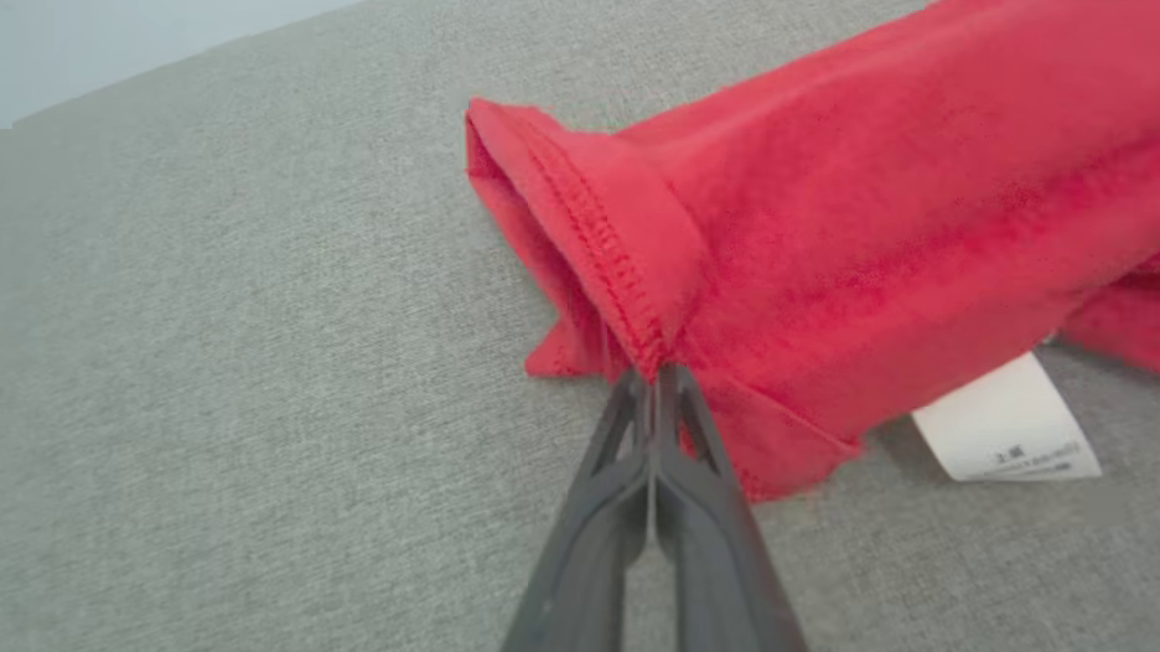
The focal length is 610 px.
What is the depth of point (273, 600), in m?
0.13
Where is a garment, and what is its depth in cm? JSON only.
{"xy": [969, 163], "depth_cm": 12.3}
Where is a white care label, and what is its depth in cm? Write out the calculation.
Pixel: (1006, 423)
Edge pixels: (948, 474), (1070, 410)
Apparent span = √((1070 − 948)² + (474 − 410)²) = 138 px
Physical span ≈ 2.7 cm
Distance from the camera = focal length × physical span / apparent span = 610 × 2.7 / 138 = 11.9 cm
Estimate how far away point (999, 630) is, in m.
0.12
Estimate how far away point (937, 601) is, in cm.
12.0
